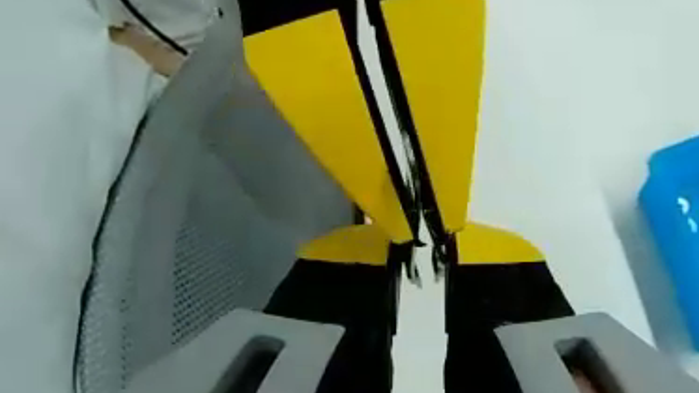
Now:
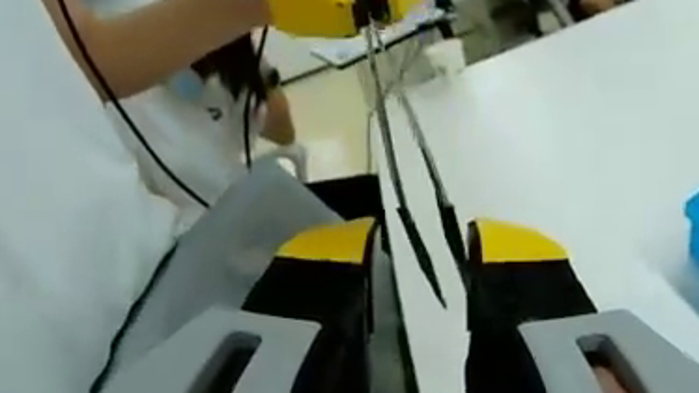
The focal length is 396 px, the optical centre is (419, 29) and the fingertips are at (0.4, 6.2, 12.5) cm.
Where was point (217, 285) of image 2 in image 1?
[195, 155]
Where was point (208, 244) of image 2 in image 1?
[182, 110]
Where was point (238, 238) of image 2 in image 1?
[212, 100]
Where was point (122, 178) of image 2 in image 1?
[91, 53]
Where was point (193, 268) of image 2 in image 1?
[169, 141]
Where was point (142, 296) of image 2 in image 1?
[119, 176]
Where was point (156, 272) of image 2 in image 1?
[131, 147]
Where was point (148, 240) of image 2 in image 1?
[120, 125]
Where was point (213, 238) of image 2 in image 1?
[187, 106]
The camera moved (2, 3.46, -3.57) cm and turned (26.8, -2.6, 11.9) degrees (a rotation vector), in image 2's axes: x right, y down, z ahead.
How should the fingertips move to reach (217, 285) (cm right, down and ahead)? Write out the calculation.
In image 1: (195, 155)
Lens distortion: too large to triangulate
Estimated depth ≈ 19.9 cm
Right of the camera ≈ -13.5 cm
Down from the camera ≈ 17.1 cm
From the fingertips = (right, down, depth) − fingertips = (-13.5, 17.1, 19.9) − (0.4, 6.2, 12.5) = (-13.9, 10.9, 7.4) cm
Would closing now pinch that exact spot? no
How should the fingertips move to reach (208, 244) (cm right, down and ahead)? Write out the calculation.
In image 1: (182, 110)
Lens distortion: too large to triangulate
Estimated depth ≈ 22.0 cm
Right of the camera ≈ -14.9 cm
Down from the camera ≈ 15.1 cm
From the fingertips = (right, down, depth) − fingertips = (-14.9, 15.1, 22.0) − (0.4, 6.2, 12.5) = (-15.3, 8.9, 9.5) cm
Would closing now pinch that exact spot? no
